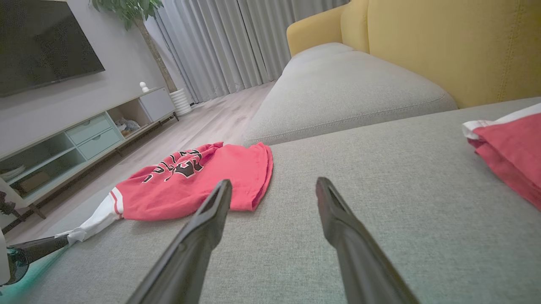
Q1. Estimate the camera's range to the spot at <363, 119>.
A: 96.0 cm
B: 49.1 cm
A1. B

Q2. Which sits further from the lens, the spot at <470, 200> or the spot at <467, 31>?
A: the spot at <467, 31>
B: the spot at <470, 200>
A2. A

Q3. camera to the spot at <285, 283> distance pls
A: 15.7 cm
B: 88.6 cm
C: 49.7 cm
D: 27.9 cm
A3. A

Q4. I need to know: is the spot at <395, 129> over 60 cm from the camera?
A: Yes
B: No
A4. B

